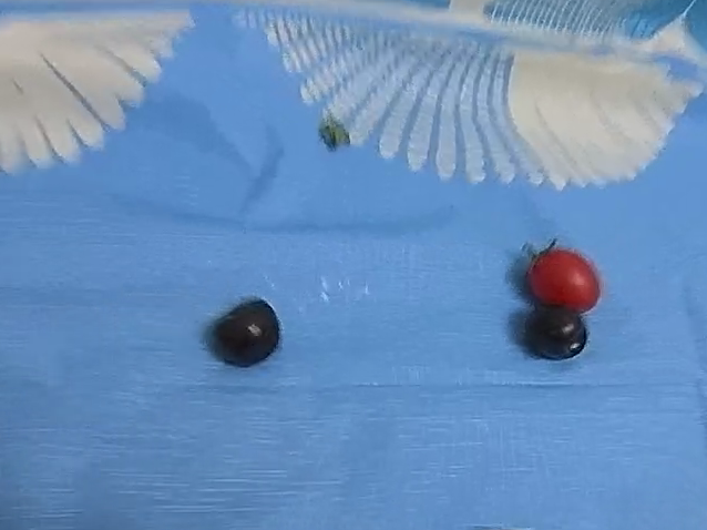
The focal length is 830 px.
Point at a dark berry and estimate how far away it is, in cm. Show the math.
Pixel: (244, 337)
Opposite edges: (219, 356), (275, 314)
Apparent size = sqrt((275 - 219)^2 + (356 - 314)^2) = 70 px
Real size: about 2.8 cm
Distance from the camera = focal length * real size / apparent size = 830 * 2.8 / 70 = 33.2 cm
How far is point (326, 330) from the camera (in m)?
0.34
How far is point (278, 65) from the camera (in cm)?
39.5
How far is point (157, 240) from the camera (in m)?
0.34
